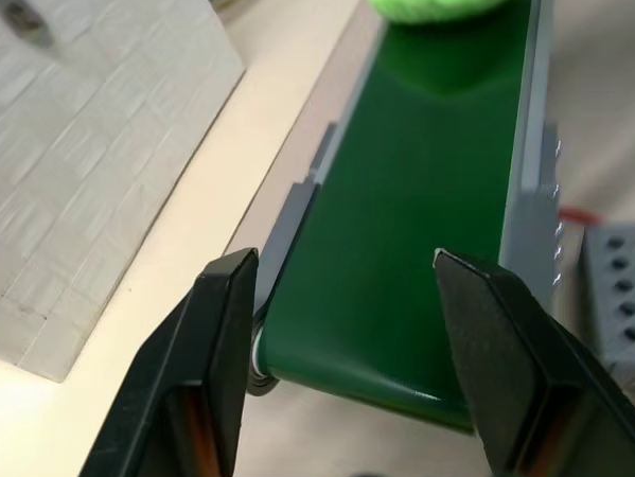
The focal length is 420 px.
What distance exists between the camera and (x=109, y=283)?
301mm

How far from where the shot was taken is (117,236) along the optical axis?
303 mm

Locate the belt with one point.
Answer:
(416, 192)

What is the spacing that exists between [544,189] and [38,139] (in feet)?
0.883

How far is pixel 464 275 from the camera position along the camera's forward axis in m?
0.088

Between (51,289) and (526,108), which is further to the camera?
(51,289)

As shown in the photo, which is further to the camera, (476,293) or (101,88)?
(101,88)

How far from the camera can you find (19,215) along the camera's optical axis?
0.789 ft

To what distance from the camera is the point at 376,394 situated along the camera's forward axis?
0.425ft

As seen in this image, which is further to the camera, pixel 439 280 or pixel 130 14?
pixel 130 14

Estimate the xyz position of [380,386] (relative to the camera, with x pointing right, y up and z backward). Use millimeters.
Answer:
(19, -45, -129)

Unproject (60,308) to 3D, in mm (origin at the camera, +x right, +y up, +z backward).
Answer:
(-168, -46, -270)

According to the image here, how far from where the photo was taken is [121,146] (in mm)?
298

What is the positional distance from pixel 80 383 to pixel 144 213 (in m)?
0.130

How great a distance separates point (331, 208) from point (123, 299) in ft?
0.617

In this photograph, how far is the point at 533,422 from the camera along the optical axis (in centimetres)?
6.4

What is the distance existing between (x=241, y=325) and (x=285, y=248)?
94mm

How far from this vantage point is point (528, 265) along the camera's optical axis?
0.134 m
